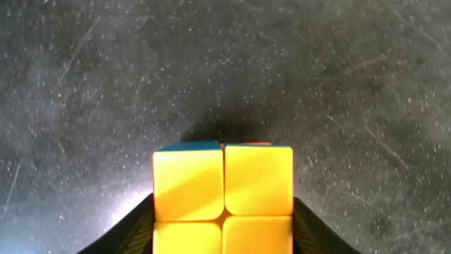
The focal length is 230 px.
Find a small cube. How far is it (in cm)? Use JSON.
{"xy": [256, 238], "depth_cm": 6.9}
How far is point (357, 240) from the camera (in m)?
0.126
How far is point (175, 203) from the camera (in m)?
0.082
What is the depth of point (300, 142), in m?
0.129
